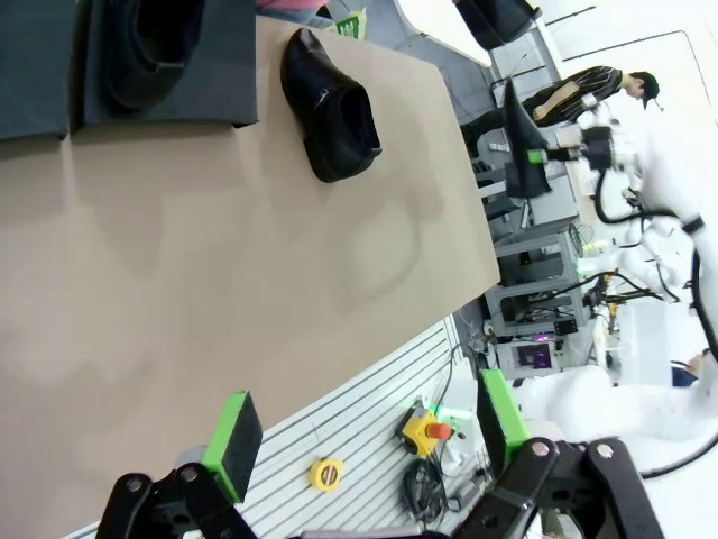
1. What's the straight distance from the red button at <444, 431> over to the small yellow tape measure at <327, 475>? Roughly is fine. Tell me briefly.
About 11in.
2. Work out how far the red button at <444, 431> is from the camera's viewpoint. Roughly is fine. Tell me briefly.
31in from the camera.
3. Can you tell how far the small yellow tape measure at <327, 475> is from the camera? Roughly is fine. Tell me briefly.
Approximately 26in.
